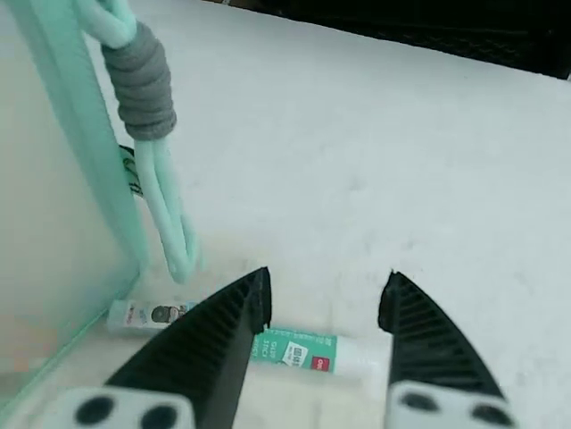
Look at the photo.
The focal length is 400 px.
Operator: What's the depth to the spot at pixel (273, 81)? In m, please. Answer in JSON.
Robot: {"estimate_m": 0.342}
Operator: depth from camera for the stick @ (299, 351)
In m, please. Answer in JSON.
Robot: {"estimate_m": 0.212}
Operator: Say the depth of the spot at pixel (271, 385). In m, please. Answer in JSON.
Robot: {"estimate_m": 0.217}
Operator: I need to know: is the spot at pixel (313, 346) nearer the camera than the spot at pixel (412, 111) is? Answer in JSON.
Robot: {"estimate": true}
